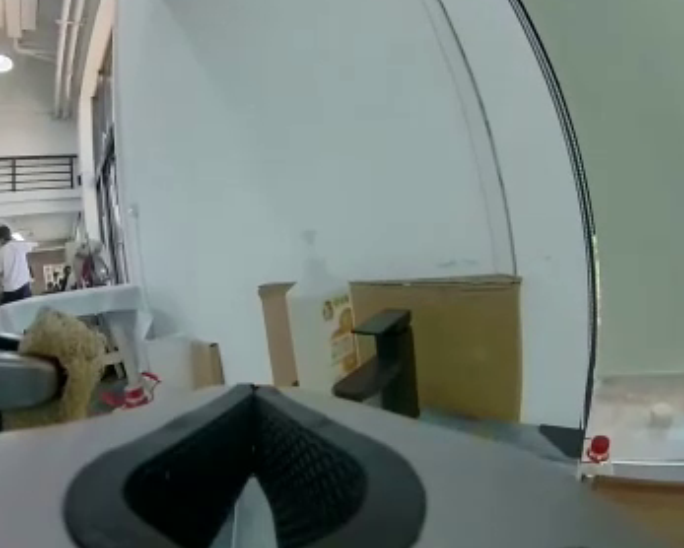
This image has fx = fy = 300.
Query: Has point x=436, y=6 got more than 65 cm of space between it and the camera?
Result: No.
